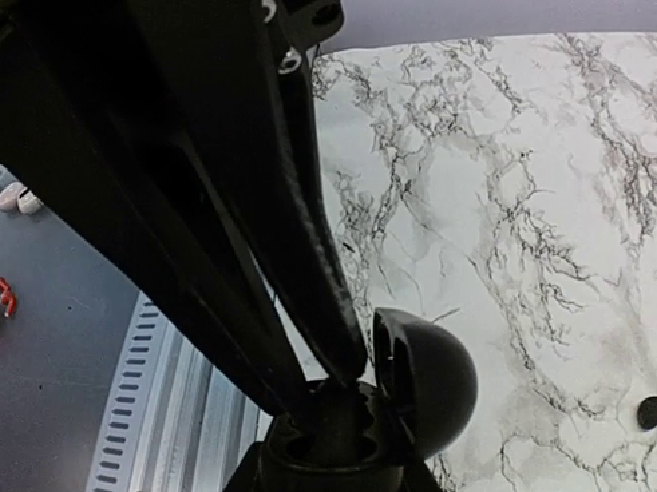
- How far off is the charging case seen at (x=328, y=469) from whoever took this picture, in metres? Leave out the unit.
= 0.062
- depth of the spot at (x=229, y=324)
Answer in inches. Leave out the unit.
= 2.7
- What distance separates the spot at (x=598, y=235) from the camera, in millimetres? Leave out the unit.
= 319
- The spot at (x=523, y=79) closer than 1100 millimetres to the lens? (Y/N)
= Y
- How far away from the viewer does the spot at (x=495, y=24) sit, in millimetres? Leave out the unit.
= 594
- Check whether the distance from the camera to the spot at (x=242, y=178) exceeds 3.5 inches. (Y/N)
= N
